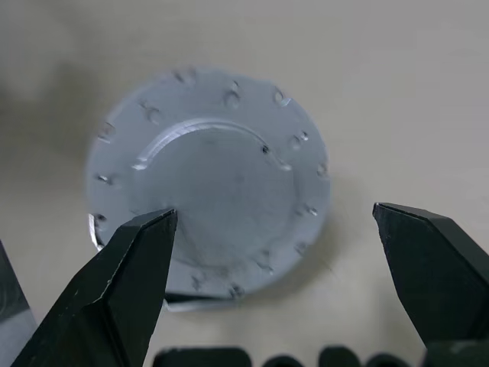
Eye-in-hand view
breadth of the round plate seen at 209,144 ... 89 mm
